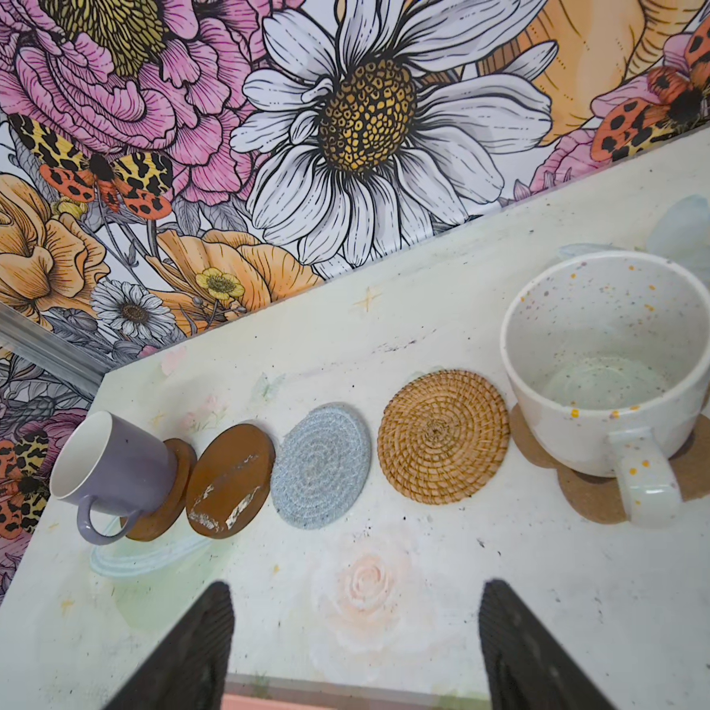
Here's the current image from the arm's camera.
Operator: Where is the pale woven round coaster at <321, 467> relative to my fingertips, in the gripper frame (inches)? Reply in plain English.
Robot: In the end effector's own frame, reaching the pale woven round coaster at <321, 467> takes a move of 1.0 inches to the left, 5.5 inches down and 8.7 inches forward.
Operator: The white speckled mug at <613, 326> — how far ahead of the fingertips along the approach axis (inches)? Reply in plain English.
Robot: Along the gripper's pointing direction, the white speckled mug at <613, 326> lies ahead of the fingertips by 6.6 inches.
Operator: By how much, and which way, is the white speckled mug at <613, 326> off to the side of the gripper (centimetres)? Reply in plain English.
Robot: The arm's lateral step to align the jaws with the white speckled mug at <613, 326> is 16.1 centimetres to the right.
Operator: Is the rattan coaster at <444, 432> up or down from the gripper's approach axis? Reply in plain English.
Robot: In gripper coordinates, pointing straight at the rattan coaster at <444, 432> requires the gripper to move down.
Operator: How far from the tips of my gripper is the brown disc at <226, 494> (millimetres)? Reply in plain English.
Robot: The gap from the gripper tips to the brown disc at <226, 494> is around 325 millimetres.
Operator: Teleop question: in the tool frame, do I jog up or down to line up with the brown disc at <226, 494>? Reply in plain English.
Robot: In gripper coordinates, the vertical direction toward the brown disc at <226, 494> is down.
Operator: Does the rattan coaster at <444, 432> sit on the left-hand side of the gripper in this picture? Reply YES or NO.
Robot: NO.
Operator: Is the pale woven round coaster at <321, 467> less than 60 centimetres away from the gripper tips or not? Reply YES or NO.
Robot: YES.
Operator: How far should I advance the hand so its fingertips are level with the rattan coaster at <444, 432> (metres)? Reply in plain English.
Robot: The approach-axis offset between the TCP and the rattan coaster at <444, 432> is 0.198 metres.
